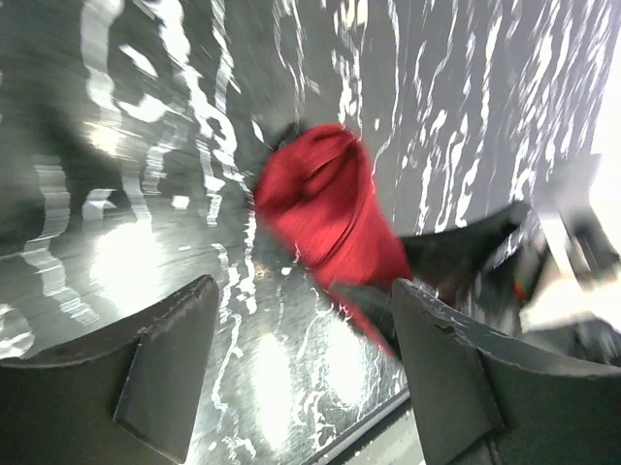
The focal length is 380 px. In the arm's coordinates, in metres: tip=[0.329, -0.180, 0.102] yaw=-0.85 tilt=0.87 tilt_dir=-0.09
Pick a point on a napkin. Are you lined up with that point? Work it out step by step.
Napkin: at (330, 207)
Spot straight below the gripper: (203, 231)
Gap right in the image ≈ 0.071 m
Gap up in the image ≈ 0.010 m
Image right, in the arm's axes = (cos(yaw), sin(yaw)) = (cos(-0.85), sin(-0.85)) = (0.660, -0.751)
Image up, in the arm's axes = (-sin(yaw), cos(yaw)) = (0.751, 0.660)
Move = gap right · image right + gap up · image up = 0.071 · (0.660, -0.751) + 0.010 · (0.751, 0.660) = (0.054, -0.047) m
Goal = tip + move = (0.329, -0.180) + (0.054, -0.047) = (0.383, -0.227) m
Distance to move = √(0.054² + (-0.047)²) = 0.072 m
Lined up (within 0.02 m)? 0.072 ≥ 0.02, so no
